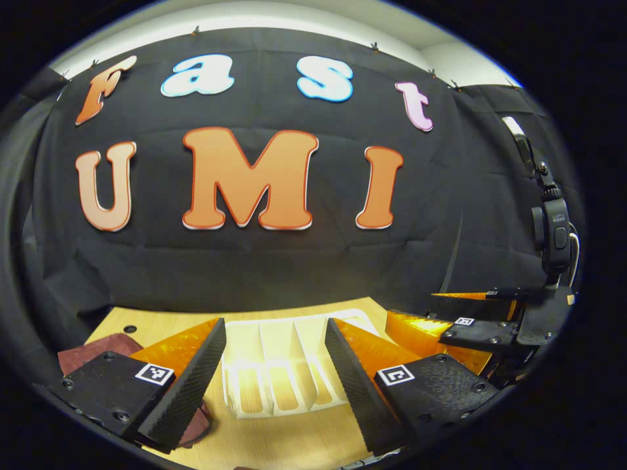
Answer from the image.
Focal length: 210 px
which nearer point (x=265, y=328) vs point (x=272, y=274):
point (x=265, y=328)
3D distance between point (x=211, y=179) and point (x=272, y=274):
37.8 centimetres
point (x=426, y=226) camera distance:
83.1 centimetres
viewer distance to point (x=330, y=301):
79.2 centimetres
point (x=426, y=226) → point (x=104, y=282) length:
128.9 centimetres
